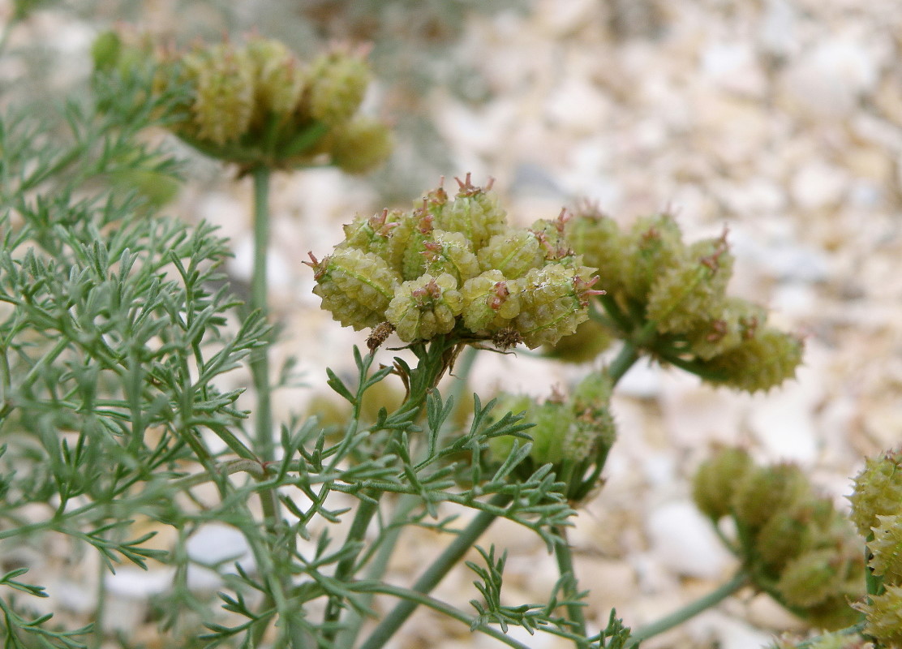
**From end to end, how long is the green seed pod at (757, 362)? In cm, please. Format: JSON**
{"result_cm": 1.2}

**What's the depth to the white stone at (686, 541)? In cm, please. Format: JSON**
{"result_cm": 23.9}

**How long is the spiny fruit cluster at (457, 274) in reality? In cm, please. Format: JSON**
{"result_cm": 2.7}

